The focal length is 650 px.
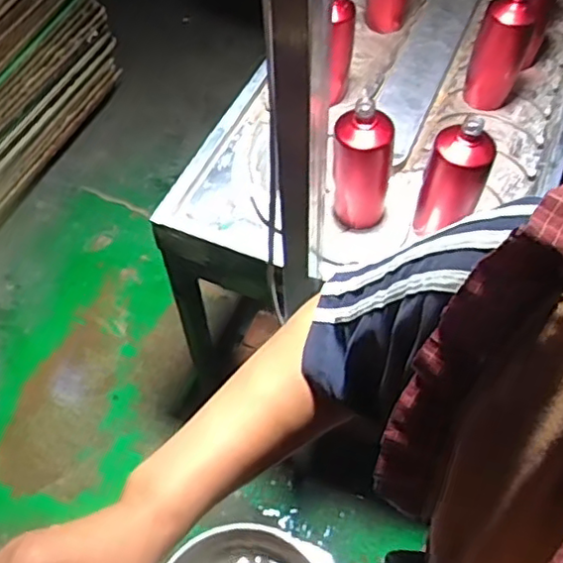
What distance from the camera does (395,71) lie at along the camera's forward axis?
112.8 cm

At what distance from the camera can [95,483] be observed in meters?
1.38

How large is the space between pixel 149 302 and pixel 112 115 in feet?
2.27

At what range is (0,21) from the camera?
1.58 m

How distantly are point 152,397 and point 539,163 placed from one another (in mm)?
1013

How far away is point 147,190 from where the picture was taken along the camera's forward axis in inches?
74.31

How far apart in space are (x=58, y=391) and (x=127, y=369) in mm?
164

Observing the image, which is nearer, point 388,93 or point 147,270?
point 388,93

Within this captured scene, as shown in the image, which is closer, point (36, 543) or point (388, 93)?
point (36, 543)

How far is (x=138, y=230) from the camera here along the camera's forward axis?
5.944ft

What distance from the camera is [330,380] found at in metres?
0.42

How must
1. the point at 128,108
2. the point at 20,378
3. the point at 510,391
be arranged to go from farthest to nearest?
the point at 128,108, the point at 20,378, the point at 510,391

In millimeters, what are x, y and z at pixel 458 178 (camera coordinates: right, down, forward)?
(226, -131, 826)

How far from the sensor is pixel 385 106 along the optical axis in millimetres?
1096

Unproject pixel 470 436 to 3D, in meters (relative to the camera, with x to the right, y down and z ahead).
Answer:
(0.076, 0.063, 0.262)

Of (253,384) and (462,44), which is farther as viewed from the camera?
(462,44)

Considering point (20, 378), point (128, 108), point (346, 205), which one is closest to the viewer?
point (346, 205)

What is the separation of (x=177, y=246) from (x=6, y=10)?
101.1cm

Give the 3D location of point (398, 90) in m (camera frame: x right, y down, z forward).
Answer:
(0.200, -0.326, 1.103)

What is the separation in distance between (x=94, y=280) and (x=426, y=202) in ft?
3.44

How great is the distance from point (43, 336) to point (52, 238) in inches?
12.82

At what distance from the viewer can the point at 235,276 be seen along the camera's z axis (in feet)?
3.26

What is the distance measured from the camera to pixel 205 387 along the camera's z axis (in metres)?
1.39
